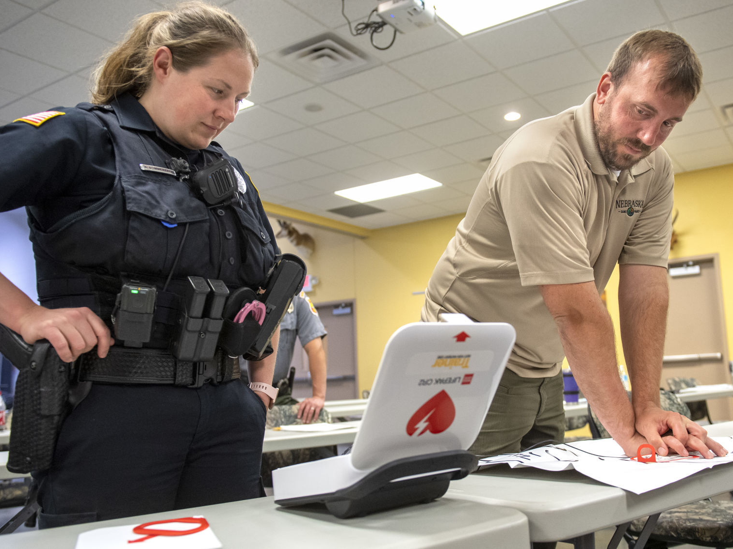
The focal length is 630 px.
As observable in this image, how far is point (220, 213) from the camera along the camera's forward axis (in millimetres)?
1058

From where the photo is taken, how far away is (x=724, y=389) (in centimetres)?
449

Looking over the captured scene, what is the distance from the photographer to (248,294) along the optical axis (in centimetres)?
102

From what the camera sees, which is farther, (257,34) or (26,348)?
(257,34)

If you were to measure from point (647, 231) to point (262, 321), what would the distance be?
860 millimetres

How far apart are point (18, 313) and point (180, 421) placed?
0.25 m

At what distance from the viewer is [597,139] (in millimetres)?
1196

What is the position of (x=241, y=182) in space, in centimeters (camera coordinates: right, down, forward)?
(-23, -17, 116)

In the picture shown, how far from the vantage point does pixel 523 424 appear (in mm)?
1302

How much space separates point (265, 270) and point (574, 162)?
604mm

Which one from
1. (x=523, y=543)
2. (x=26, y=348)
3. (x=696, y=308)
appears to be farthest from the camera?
(x=696, y=308)

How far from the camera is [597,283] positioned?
140 cm

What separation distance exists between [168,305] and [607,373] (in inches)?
27.6

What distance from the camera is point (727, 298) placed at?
669cm

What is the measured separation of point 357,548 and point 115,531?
0.25 m

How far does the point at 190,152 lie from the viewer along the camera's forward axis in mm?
1131

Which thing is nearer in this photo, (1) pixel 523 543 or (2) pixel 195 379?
(1) pixel 523 543

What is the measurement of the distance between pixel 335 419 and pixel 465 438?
137 inches

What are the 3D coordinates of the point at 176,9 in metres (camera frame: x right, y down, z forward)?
(-0.33, -0.46, 1.09)

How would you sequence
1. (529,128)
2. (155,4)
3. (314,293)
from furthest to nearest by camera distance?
(314,293), (155,4), (529,128)

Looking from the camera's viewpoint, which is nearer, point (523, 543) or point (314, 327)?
point (523, 543)

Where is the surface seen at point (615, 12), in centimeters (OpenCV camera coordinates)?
(153, -161, 378)

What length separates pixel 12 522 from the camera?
1.30m
